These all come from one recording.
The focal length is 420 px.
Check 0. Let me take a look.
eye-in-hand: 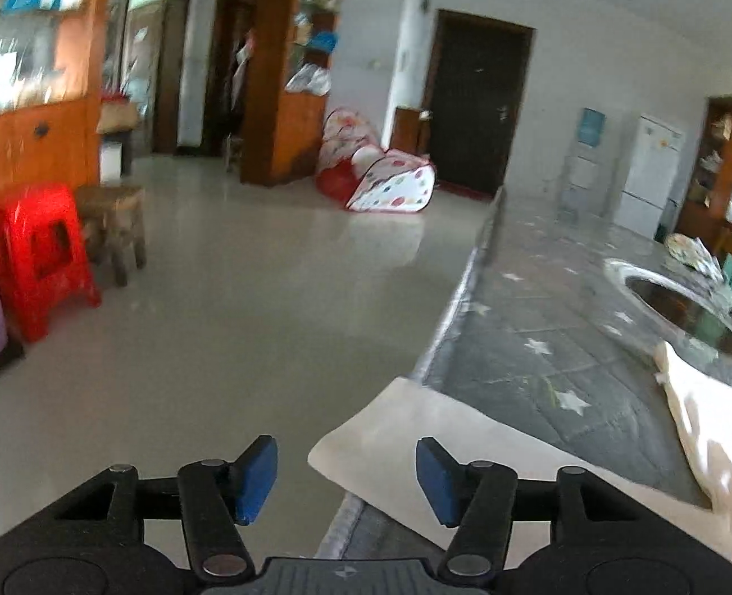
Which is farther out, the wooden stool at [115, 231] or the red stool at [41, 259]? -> wooden stool
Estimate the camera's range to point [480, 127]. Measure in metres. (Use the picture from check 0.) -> 4.23
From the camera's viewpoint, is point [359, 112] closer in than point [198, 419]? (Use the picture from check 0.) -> nope
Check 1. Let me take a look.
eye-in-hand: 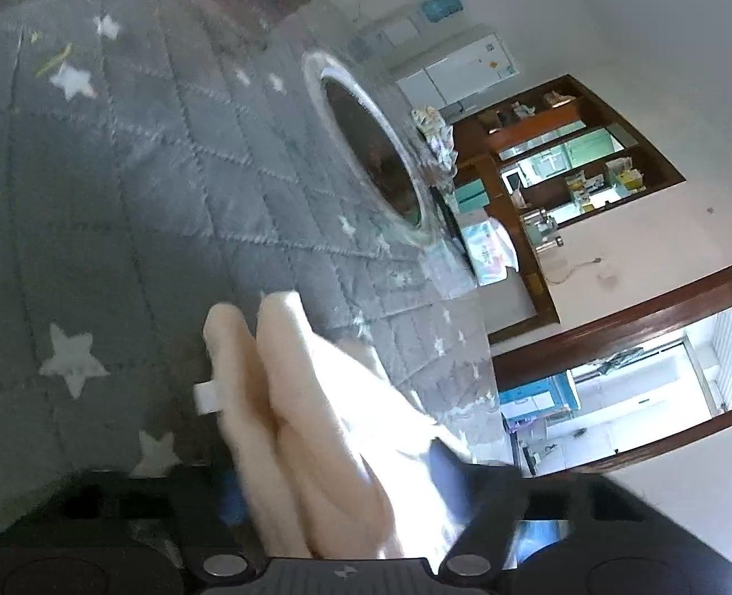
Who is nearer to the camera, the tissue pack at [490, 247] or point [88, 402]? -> point [88, 402]
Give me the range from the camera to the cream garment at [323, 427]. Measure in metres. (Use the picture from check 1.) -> 0.11
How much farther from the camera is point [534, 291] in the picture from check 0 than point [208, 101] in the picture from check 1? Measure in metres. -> 0.17
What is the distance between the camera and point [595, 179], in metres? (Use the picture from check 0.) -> 3.85
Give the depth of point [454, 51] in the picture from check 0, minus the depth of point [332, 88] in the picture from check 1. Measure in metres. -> 3.50
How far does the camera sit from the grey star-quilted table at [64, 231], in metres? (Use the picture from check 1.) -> 0.12
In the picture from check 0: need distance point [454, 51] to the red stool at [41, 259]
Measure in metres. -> 4.39
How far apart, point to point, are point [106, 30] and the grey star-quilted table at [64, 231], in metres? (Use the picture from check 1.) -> 0.15
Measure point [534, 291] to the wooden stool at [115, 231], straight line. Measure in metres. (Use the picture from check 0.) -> 1.64
